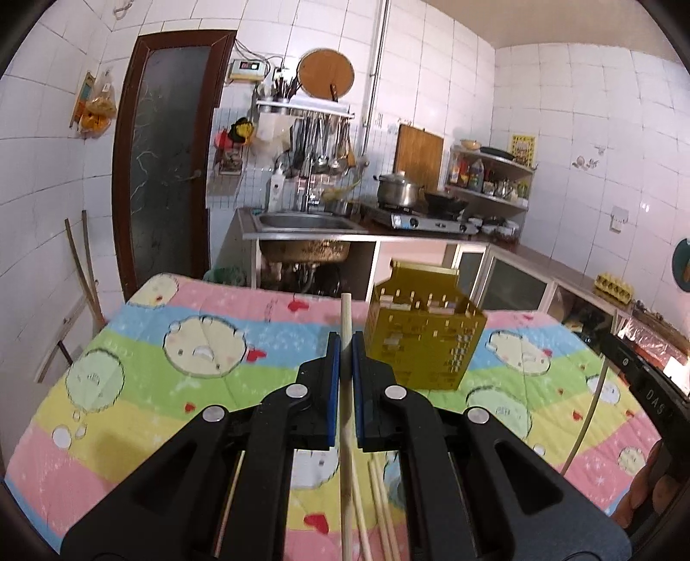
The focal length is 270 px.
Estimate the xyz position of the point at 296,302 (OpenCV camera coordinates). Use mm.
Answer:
(-96, 55, 523)

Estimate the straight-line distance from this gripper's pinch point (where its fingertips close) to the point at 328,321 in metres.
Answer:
0.35

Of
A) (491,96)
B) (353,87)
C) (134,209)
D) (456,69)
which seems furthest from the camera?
(491,96)

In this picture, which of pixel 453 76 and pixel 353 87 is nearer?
pixel 353 87

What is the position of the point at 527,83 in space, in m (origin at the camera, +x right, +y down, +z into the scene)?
(1.633, -1.714, 1.478)

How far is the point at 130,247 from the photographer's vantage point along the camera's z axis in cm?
123.7

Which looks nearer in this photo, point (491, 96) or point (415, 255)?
point (415, 255)

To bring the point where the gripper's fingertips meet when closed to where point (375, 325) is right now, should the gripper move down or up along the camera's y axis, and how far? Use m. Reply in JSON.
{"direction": "down", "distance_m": 0.026}

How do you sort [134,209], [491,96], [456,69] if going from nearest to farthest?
[134,209], [456,69], [491,96]

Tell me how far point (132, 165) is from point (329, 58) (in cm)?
134.3

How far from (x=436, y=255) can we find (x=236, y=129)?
130.7cm

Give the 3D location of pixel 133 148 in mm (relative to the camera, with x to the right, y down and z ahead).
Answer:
(-1210, -722, 1028)

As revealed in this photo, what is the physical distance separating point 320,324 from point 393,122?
1.66m

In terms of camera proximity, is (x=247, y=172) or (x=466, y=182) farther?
(x=466, y=182)

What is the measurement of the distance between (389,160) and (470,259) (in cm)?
86.5

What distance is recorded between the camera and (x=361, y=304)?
553 millimetres

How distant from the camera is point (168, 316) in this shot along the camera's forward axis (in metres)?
0.39

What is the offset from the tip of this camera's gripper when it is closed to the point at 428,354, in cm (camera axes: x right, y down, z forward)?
(11.0, 7.1, 19.9)

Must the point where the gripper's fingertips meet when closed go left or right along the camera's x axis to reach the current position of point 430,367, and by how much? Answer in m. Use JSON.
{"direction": "right", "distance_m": 0.117}

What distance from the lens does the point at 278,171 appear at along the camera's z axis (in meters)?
1.41

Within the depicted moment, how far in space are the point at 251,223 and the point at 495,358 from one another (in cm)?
105.7

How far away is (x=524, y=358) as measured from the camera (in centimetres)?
42.1

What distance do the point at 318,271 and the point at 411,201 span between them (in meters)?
0.70

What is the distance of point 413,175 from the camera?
1813mm

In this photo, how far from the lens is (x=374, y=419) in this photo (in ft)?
0.21

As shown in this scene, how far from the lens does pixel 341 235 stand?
1133mm

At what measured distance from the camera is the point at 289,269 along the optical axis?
5.325 feet
